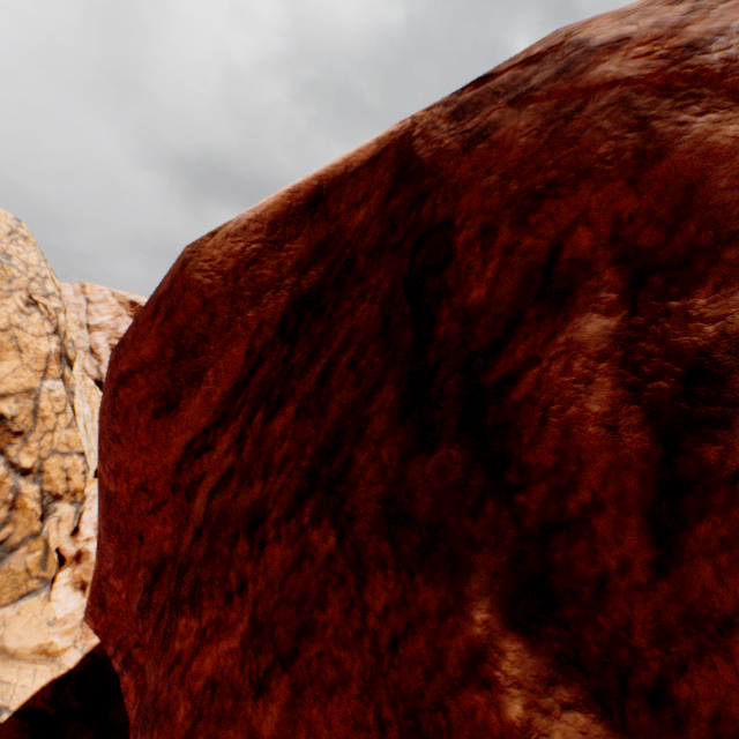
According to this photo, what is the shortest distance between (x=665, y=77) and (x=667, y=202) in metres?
0.64

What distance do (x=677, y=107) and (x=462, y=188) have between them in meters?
0.94

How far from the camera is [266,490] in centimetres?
226

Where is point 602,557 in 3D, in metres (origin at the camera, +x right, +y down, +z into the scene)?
(0.82, 0.66, 1.30)

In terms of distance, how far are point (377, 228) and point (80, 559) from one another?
23998mm

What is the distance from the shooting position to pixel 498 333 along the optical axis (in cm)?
179

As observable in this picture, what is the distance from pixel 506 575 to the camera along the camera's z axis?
1.40 meters

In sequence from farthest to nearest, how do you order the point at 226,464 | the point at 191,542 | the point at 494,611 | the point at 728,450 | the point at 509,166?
the point at 191,542 > the point at 226,464 > the point at 509,166 > the point at 494,611 > the point at 728,450

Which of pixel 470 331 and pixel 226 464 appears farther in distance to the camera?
pixel 226 464

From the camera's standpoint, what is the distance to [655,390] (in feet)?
4.43

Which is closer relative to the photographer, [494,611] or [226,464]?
[494,611]

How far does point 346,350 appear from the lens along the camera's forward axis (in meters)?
2.31

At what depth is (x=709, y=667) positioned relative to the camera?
1158 mm

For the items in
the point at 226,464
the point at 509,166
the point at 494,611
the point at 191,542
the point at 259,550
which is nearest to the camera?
the point at 494,611

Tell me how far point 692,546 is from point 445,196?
1917 mm

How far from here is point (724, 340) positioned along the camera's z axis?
1.33 meters

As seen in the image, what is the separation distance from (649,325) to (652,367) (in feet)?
0.58

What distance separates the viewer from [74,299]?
121ft

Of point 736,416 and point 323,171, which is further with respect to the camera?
point 323,171

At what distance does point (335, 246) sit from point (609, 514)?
87.8 inches

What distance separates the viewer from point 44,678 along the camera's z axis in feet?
49.3

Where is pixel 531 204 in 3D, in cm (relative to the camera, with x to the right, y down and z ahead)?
(78, -79, 177)

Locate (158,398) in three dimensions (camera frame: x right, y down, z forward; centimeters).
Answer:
(-161, 22, 281)
